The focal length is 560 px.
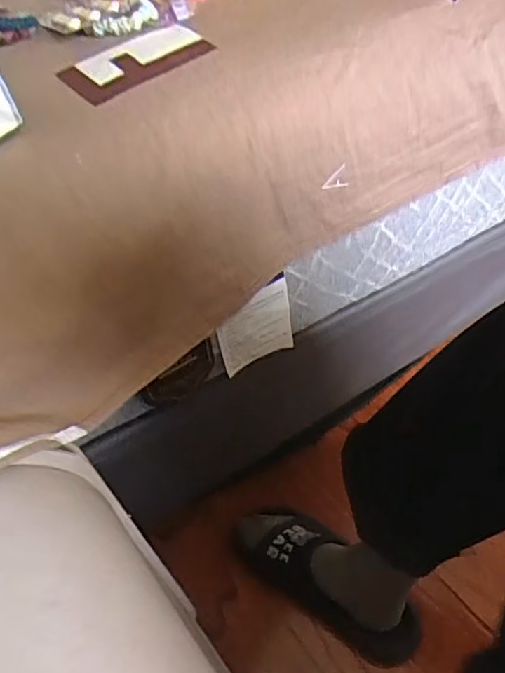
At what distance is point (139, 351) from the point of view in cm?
45.0

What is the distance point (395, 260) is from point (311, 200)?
147 millimetres

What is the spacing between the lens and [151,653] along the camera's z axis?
27.9cm

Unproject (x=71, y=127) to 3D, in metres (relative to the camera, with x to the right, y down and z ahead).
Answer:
(-0.114, -0.130, 0.421)

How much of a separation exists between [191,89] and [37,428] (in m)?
0.26

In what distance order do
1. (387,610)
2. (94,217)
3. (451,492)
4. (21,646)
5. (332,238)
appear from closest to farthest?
(21,646)
(94,217)
(451,492)
(332,238)
(387,610)

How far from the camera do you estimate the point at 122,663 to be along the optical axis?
0.27m

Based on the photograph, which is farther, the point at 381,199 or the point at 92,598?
the point at 381,199

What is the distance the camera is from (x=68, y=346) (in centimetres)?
41.9

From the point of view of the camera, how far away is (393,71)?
1.693 ft

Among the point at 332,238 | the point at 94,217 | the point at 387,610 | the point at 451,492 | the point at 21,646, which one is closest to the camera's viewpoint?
the point at 21,646

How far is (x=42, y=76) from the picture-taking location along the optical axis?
46.8 centimetres

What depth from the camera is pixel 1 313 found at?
39.6cm

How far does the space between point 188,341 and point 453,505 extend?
29.0 centimetres

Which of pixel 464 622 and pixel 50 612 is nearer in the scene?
pixel 50 612

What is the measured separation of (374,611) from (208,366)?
35.6cm

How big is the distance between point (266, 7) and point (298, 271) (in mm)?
210

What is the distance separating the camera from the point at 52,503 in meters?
0.36

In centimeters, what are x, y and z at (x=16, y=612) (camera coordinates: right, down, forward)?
(-12.0, 14.2, 28.5)

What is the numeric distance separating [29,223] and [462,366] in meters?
0.33

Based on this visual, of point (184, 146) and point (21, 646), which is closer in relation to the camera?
point (21, 646)

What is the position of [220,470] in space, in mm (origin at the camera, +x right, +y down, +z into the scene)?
(-37, 165, 677)

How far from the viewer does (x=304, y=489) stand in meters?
0.78
